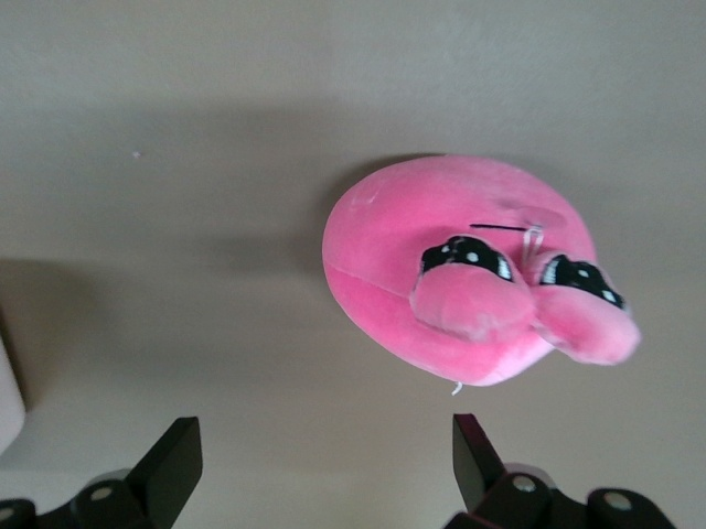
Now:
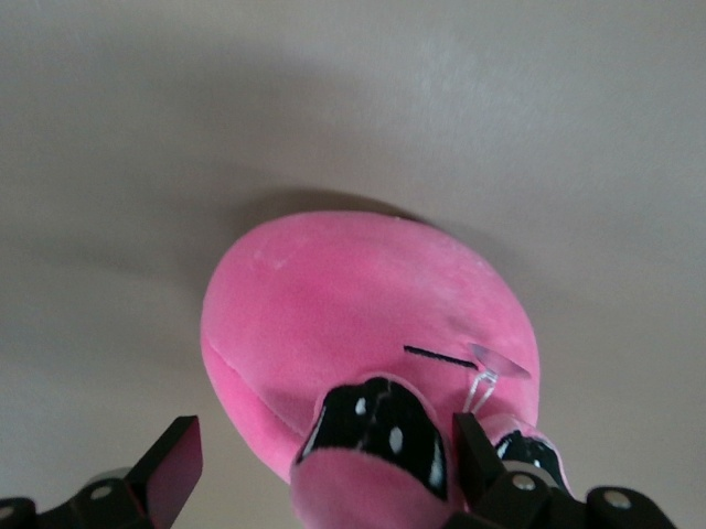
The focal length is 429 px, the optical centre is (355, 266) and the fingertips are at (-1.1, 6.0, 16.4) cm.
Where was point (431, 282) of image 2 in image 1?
[481, 184]
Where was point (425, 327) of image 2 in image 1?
[481, 210]
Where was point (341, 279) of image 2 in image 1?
[415, 194]
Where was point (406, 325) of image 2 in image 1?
[467, 211]
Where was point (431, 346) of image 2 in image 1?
[489, 221]
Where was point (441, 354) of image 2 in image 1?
[498, 225]
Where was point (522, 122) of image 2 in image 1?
[531, 61]
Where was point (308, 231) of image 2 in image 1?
[384, 176]
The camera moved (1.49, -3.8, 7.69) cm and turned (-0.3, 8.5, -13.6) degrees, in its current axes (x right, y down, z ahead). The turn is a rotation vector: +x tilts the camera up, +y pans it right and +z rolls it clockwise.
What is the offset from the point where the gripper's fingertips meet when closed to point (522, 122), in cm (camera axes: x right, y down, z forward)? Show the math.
Same point in image 1: (531, 61)
Lens distortion: small
Corrected for the turn = (531, 61) rotated by (0.3, -8.5, 13.6) degrees = (502, 107)
Parallax in x = 502 - 522 = -20 px
Pixels from centre = 502 - 355 = 147 px
Depth = (focal length * move right - pixels from centre * move ahead) / parallax = (429 * 1.49 - 147 * 7.69) / (-20) = (639.21 - 1130.43) / (-20) = -491.22 / (-20) = 24.6 cm
Right of the camera = (x - centre x) * depth / focal length = (522 - 355) * 24.6 / 429 = 9.6 cm
Down from the camera = (y - centre y) * depth / focal length = (122 - 266) * 24.6 / 429 = -8.3 cm
Offset = (right, down, depth) - fingertips = (9.6, -8.3, 24.6) - (-1.1, 6.0, 16.4) = (10.7, -14.3, 8.2) cm
Between the fingers? no
